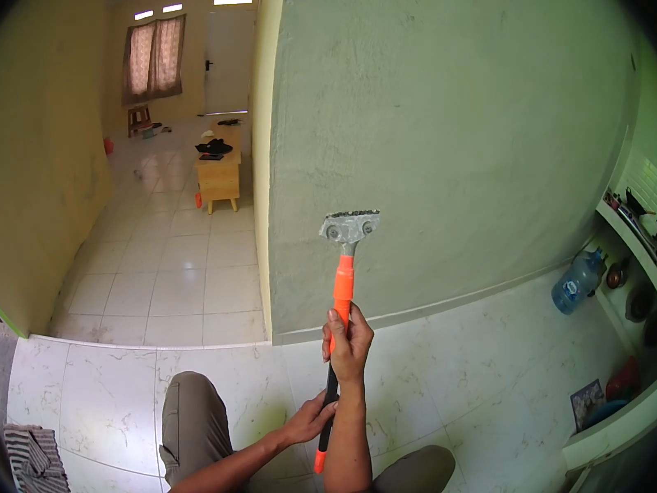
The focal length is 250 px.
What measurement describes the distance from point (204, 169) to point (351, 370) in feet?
4.580

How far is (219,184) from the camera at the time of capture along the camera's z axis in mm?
1400

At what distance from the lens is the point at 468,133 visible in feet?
1.535

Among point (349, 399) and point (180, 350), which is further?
point (180, 350)

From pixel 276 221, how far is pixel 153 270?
111.4 cm

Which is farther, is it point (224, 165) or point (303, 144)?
point (224, 165)

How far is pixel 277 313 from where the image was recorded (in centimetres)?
72.5

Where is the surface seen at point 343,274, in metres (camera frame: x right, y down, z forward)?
(0.023, 0.042, 0.386)

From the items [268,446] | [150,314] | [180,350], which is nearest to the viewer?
[268,446]

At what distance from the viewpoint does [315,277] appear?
64.7cm

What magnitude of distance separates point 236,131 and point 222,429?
203.0 cm

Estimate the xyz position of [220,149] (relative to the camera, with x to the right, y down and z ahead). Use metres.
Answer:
(-0.711, -0.647, 1.480)

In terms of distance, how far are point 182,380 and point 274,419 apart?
42.4cm

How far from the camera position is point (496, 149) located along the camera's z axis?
0.516m

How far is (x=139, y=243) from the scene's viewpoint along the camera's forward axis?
1277 millimetres

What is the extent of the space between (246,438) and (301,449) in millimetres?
172

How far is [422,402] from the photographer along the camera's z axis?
0.767 metres

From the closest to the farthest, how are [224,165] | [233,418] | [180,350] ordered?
[233,418], [180,350], [224,165]

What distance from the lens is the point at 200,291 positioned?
1150 mm

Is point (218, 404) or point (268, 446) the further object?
point (218, 404)

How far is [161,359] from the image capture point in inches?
27.89

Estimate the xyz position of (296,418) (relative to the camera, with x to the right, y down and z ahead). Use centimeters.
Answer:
(-5.7, 32.2, 39.3)

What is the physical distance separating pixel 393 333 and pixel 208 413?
2.706 feet
